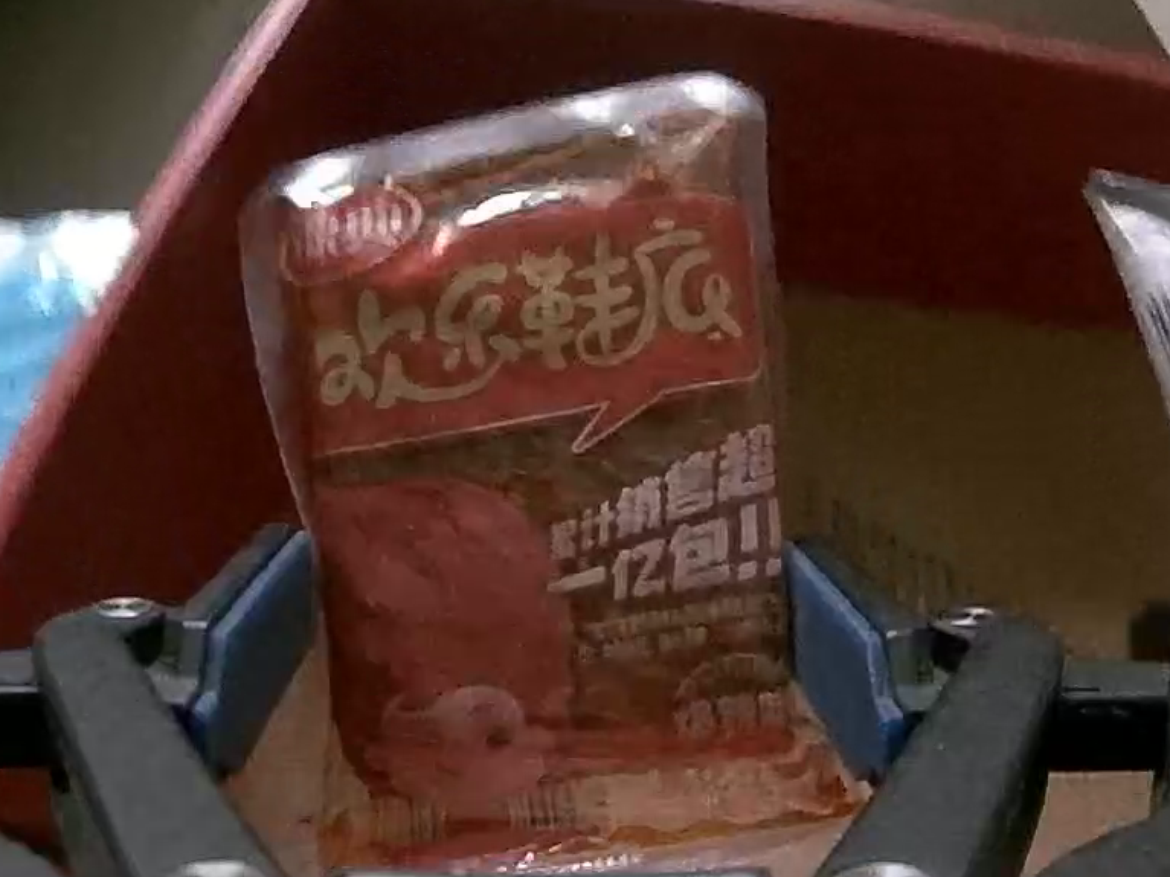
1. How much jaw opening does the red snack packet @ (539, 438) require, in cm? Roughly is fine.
6
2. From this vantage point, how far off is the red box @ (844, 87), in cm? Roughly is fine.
22
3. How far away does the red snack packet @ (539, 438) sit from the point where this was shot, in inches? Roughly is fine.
6
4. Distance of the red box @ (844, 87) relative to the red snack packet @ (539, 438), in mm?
112
